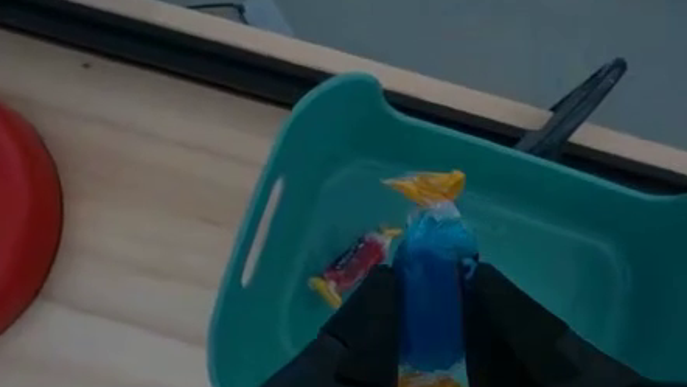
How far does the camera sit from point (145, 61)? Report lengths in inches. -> 10.7 in
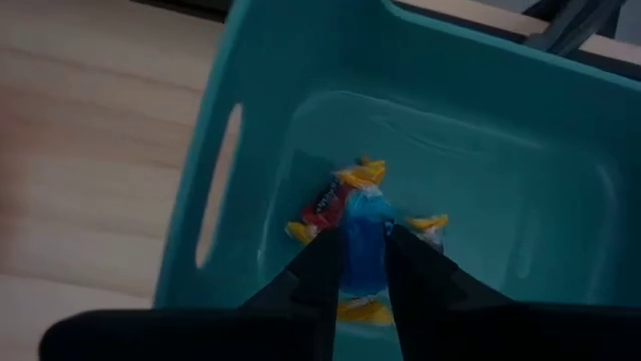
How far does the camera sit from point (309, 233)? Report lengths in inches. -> 5.7 in
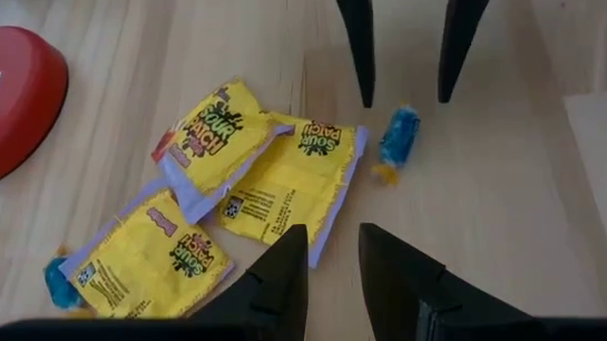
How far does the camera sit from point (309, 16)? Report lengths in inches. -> 10.2 in
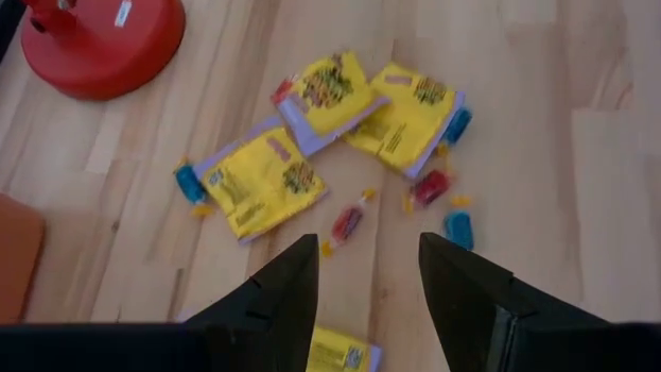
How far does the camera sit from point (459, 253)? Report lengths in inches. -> 3.4 in
